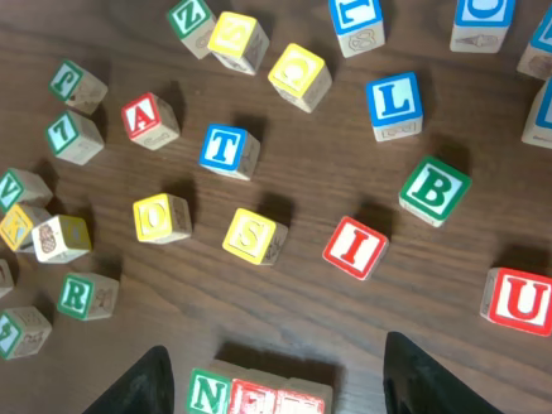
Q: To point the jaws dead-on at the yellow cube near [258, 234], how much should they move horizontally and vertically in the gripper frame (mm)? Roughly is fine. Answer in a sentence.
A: It's 6 mm left and 46 mm down in the gripper's frame.
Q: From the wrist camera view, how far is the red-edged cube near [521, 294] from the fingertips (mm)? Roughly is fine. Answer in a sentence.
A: Distance is 181 mm.
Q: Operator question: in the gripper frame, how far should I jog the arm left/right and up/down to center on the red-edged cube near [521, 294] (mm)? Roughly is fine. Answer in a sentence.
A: It's 134 mm right and 52 mm down.
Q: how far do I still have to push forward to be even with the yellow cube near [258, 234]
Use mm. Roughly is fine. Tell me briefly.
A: 171 mm.
